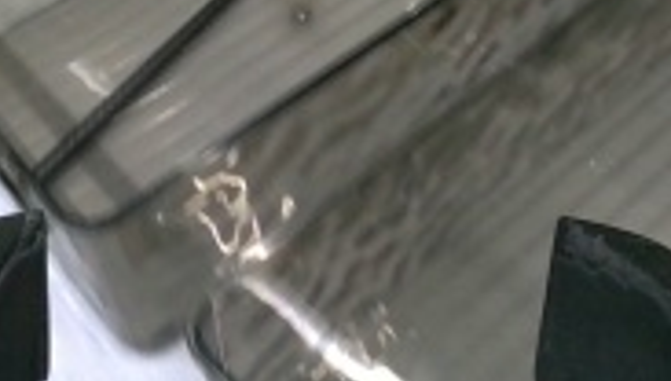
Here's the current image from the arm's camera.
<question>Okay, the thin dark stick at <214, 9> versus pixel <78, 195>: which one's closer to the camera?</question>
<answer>pixel <78, 195></answer>
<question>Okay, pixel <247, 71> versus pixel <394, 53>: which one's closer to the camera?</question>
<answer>pixel <394, 53></answer>
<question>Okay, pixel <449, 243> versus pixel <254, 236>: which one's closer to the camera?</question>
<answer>pixel <254, 236></answer>
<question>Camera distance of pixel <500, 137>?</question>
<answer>231 mm</answer>
